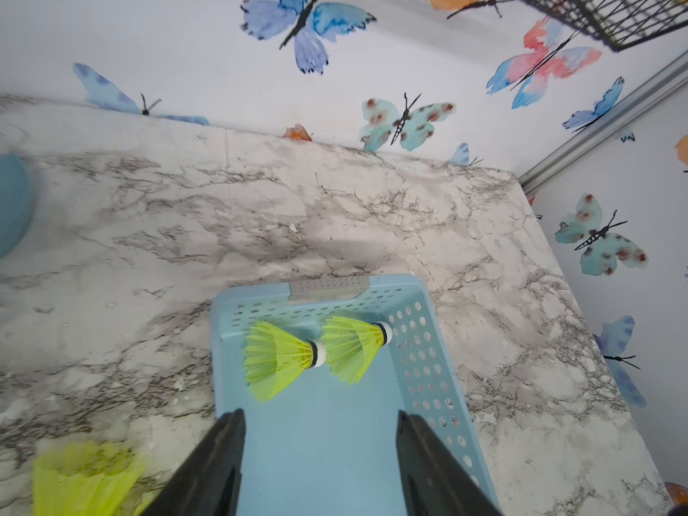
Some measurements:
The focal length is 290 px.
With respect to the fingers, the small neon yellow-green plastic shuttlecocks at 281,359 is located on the left.
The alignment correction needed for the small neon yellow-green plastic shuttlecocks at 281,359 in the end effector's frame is 0.031 metres left and 0.097 metres down.
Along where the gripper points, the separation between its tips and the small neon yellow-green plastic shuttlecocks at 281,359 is 0.125 metres.
